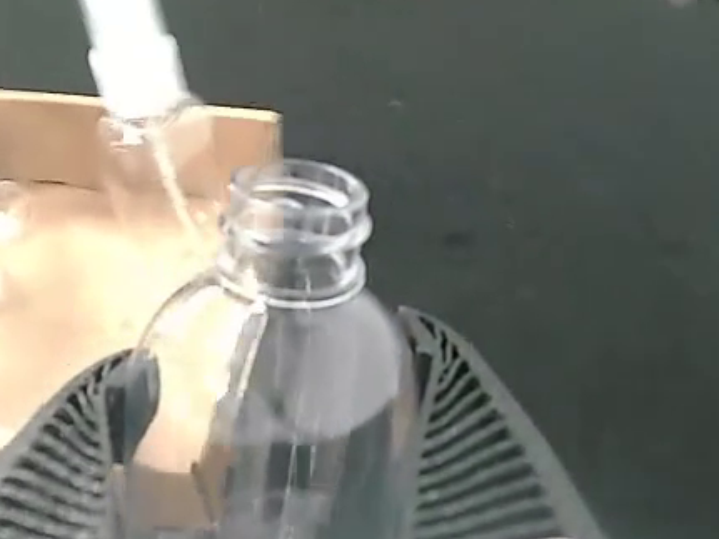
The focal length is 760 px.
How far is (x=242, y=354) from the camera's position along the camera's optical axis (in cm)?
10.8

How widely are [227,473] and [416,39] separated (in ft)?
1.056

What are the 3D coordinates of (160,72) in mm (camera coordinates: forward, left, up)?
(217, 58, 58)

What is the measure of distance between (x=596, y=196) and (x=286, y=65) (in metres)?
0.165

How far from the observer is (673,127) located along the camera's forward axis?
0.348 meters

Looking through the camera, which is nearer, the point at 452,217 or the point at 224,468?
the point at 224,468

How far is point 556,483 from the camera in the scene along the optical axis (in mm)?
94

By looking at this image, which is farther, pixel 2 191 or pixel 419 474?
pixel 2 191

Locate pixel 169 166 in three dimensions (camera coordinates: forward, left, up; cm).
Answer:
(24.9, 6.4, 3.5)

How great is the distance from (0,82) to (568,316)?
0.974 ft

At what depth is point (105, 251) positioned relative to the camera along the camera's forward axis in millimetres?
311

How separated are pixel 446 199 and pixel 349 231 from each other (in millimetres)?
229

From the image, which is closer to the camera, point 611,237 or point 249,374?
point 249,374

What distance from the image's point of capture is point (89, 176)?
326 millimetres

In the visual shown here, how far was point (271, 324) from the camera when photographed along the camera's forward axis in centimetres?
10.8

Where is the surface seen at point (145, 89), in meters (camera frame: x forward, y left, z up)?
(0.217, 0.063, 0.053)

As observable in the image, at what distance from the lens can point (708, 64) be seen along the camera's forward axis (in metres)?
0.371

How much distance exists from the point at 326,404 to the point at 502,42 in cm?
31.9

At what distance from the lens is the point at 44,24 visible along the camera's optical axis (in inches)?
15.79

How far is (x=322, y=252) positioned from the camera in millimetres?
105

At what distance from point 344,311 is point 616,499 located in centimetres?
18.2
